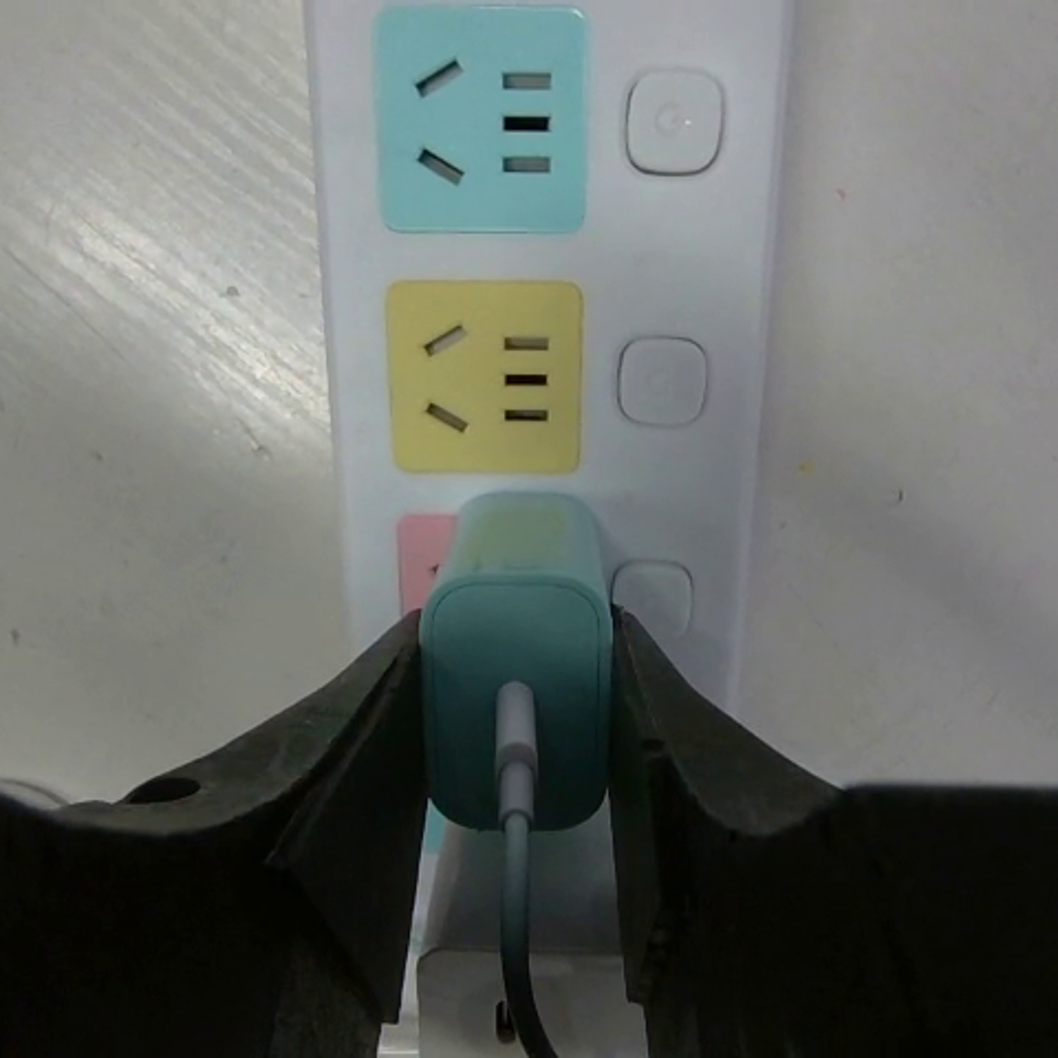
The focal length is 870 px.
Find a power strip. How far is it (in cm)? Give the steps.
Location: (549, 175)
Edge pixels: (326, 334), (766, 355)
Size in the image = sqrt((766 - 326)^2 + (355 - 334)^2) = 441 px
Physical size: about 7.6 cm
Depth = focal length * physical size / size in the image = 870 * 7.6 / 441 = 15.0 cm
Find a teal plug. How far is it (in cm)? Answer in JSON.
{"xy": [516, 611], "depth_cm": 12.2}
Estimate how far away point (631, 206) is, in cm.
14.1
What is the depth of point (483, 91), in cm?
13.5
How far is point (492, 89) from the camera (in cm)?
13.5
